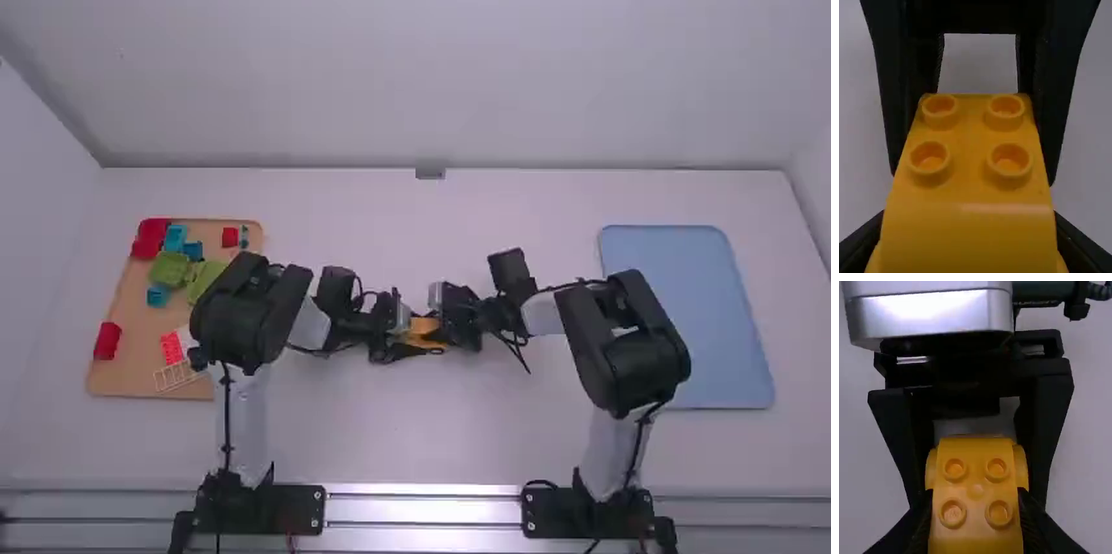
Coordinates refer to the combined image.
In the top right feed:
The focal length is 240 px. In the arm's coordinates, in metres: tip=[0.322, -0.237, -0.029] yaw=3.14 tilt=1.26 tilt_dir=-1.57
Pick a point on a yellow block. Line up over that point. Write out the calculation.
Yellow block: pixel (969, 191)
Where the gripper would land: (966, 222)
Gap right in the image ≈ 0.002 m
Gap up in the image ≈ -0.016 m (as if seen from straight overhead; perspective puts the point's pixel above the landing spot)
Image right, in the arm's axes = (cos(yaw), sin(yaw)) = (cos(3.14), sin(3.14)) = (-1.000, 0.002)
Image up, in the arm's axes = (-sin(yaw), cos(yaw)) = (-0.002, -1.000)
Move = gap right · image right + gap up · image up = 0.002 · (-1.000, 0.002) + (-0.016) · (-0.002, -1.000) = (-0.002, 0.016) m
Target = tip + move = (0.322, -0.237) + (-0.002, 0.016) = (0.320, -0.221) m
Length of the move = √((-0.002)² + 0.016²) = 0.016 m
Lined up before moving (within 0.02 m)? 0.016 < 0.02, so yes
